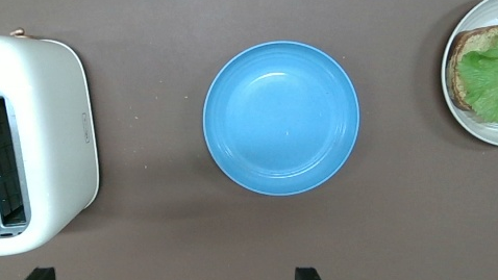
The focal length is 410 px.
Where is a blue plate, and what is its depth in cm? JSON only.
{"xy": [280, 107], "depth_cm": 53.2}
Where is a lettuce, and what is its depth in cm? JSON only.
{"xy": [496, 74], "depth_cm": 49.2}
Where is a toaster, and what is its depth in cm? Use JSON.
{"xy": [17, 84], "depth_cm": 38.4}
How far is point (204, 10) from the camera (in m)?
0.52
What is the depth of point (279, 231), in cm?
56.0
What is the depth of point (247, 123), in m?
0.54
